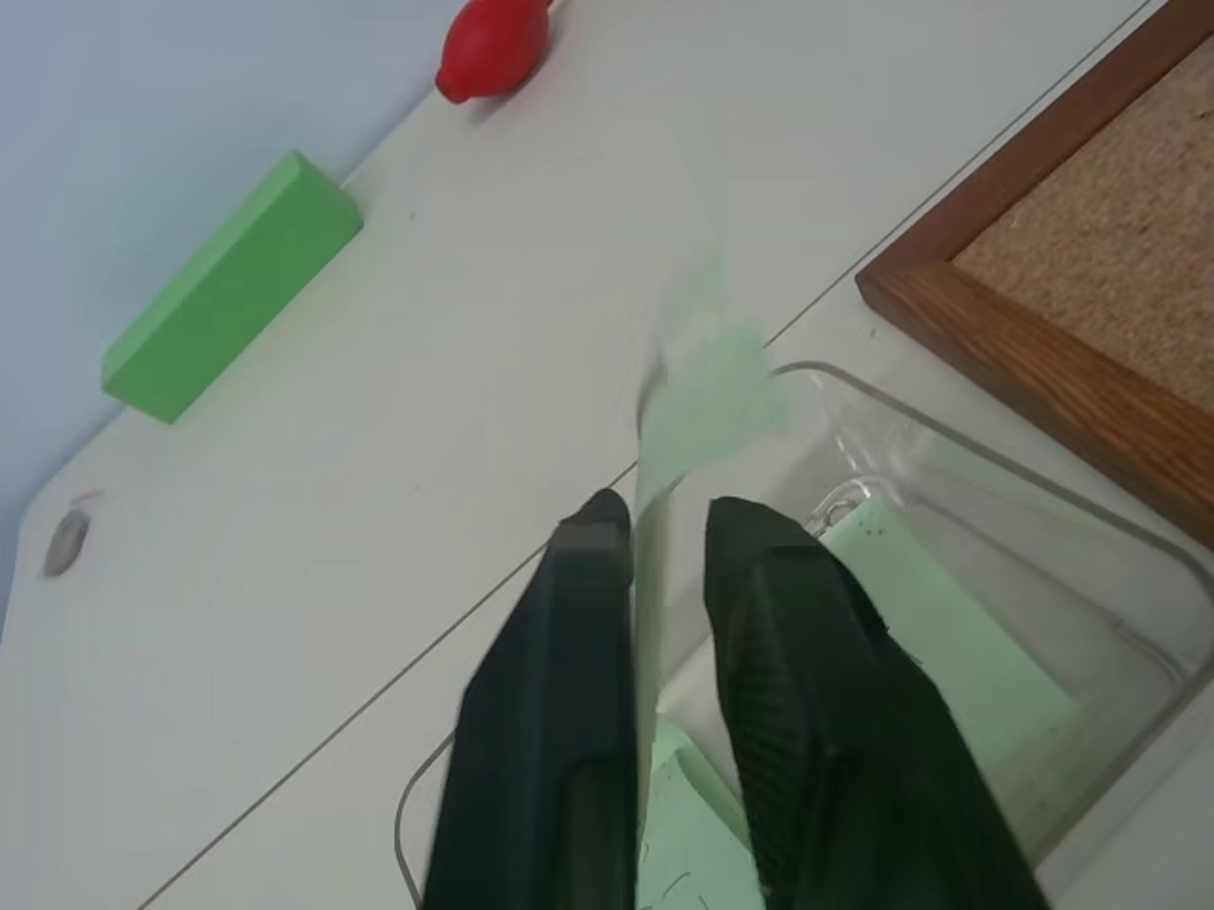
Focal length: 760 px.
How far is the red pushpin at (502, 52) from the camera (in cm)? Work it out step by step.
Physical size ≈ 5.8 cm
Edges: (442, 52), (543, 52)
Size in pixels = 543 - 442 = 101 px
Distance from the camera = focal length * physical size / size in pixels = 760 * 5.8 / 101 = 43.6 cm
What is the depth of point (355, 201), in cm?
51.1
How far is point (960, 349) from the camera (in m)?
0.196
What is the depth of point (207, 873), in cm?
28.5
